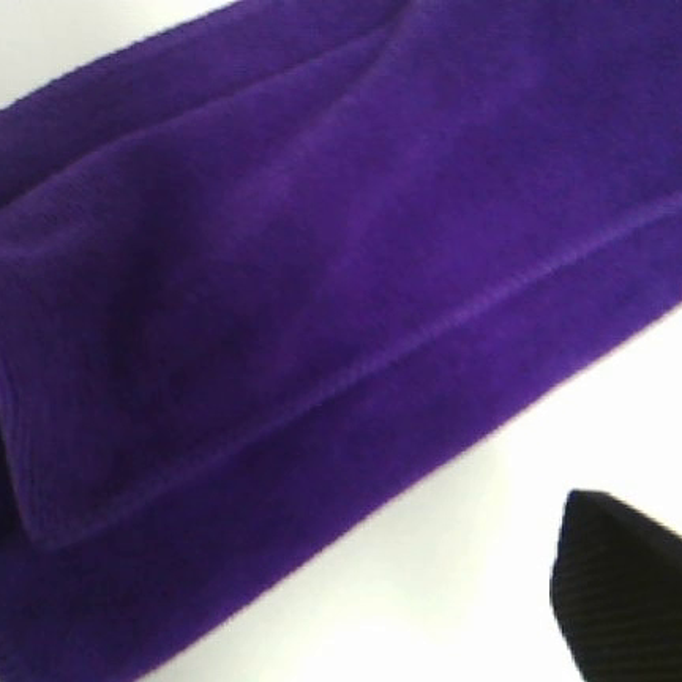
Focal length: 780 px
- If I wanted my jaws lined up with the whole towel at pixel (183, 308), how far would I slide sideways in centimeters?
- 1.4 centimeters left
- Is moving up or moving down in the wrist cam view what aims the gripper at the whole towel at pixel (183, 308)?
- Up
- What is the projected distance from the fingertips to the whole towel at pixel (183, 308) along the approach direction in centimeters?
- Approx. 5.1 centimeters
